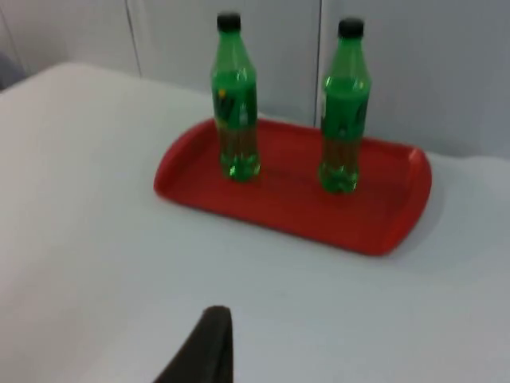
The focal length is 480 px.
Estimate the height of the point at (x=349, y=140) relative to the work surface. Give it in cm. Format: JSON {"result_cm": 9.1}
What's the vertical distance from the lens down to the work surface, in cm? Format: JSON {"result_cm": 43.3}
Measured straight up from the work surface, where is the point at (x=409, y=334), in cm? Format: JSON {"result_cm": 0.0}
